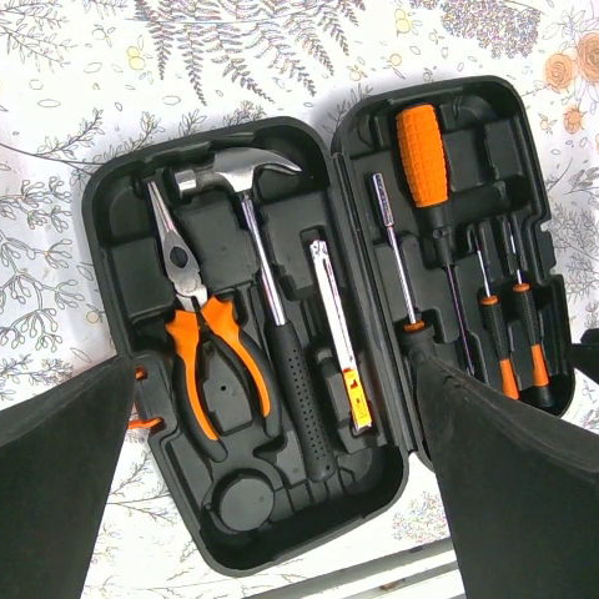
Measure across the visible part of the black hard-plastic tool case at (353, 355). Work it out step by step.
Actual size ≈ 24.8 cm
Edge pixels: (290, 119), (393, 502)
Size in the image = sqrt((393 - 290)^2 + (502 - 119)^2) = 397 px
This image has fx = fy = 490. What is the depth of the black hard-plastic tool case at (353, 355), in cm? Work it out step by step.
Distance = focal length * actual size / size in the image = 490 * 24.8 / 397 = 30.6 cm
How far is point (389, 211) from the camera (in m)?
0.31
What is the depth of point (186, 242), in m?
0.27
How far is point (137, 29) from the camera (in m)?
0.28
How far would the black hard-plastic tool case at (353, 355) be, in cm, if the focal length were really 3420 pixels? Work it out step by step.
Distance = focal length * actual size / size in the image = 3420 * 24.8 / 397 = 213.6 cm
